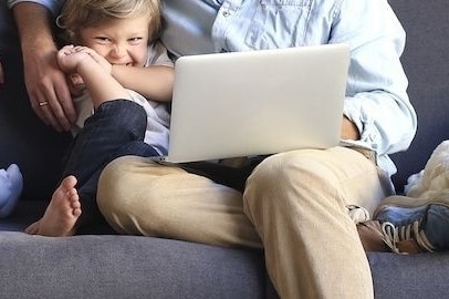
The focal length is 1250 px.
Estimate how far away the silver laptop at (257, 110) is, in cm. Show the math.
Edge pixels: (171, 111), (344, 97)
Physical span ≈ 27.0 cm
Span in pixels = √((344 − 171)² + (111 − 97)²) = 174 px
Distance from the camera = focal length × physical span / span in pixels = 1250 × 27.0 / 174 = 194.0 cm
